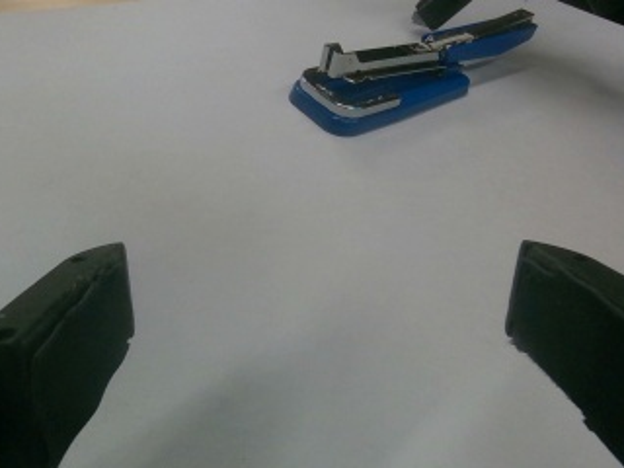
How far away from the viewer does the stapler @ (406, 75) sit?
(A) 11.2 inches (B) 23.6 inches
A

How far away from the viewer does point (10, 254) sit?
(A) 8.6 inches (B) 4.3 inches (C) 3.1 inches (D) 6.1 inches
D

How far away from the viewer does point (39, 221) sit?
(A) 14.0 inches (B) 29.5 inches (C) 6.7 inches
C

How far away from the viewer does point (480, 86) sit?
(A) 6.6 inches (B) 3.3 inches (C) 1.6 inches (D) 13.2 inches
D

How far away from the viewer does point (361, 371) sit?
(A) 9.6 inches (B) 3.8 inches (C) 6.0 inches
C

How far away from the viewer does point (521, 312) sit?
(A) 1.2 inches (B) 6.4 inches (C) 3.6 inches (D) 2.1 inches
C

